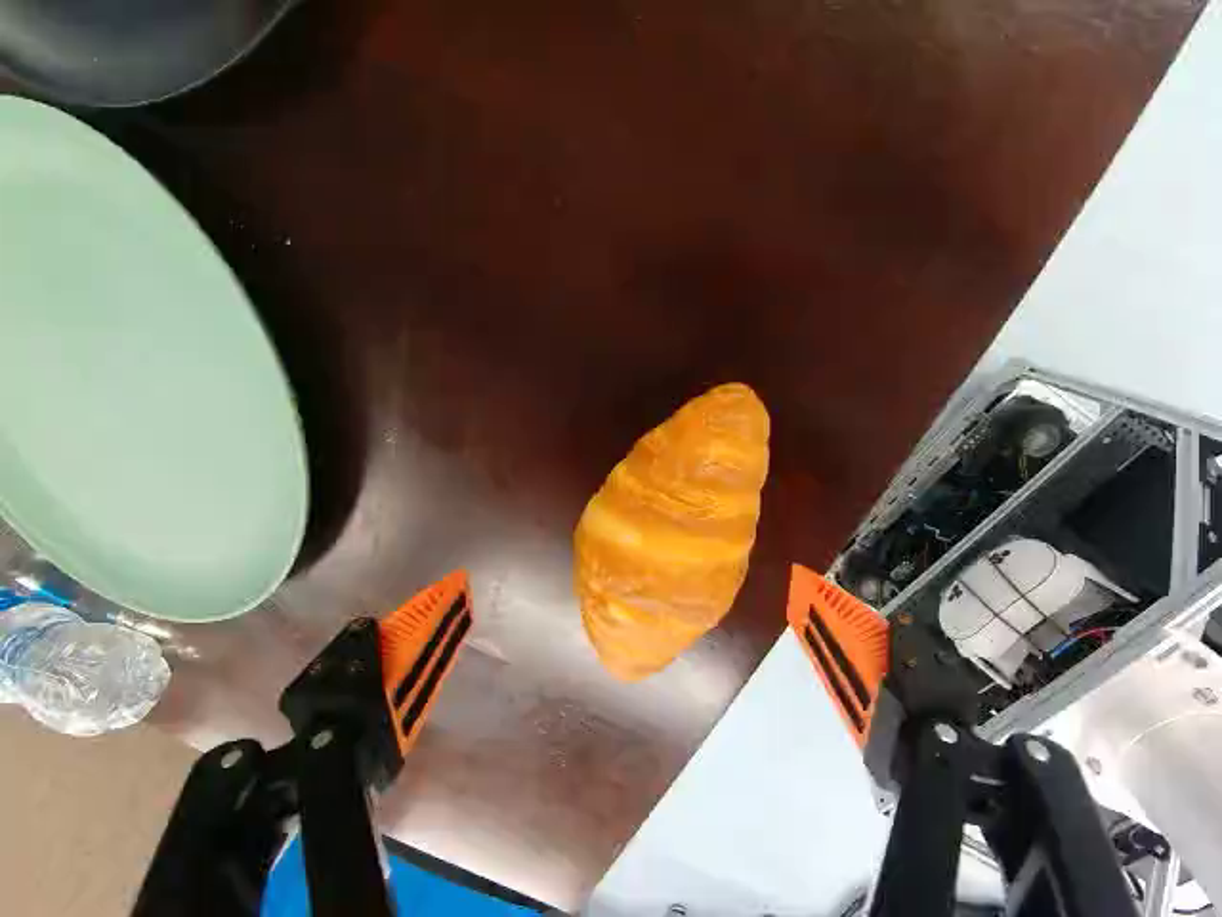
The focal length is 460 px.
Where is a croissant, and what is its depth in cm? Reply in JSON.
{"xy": [674, 532], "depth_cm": 15.9}
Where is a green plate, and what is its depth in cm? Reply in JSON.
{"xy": [144, 363], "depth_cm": 20.9}
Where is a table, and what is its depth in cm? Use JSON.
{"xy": [478, 211], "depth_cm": 16.7}
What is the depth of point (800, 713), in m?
1.220
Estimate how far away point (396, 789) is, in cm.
31.9
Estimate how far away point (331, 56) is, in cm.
15.4
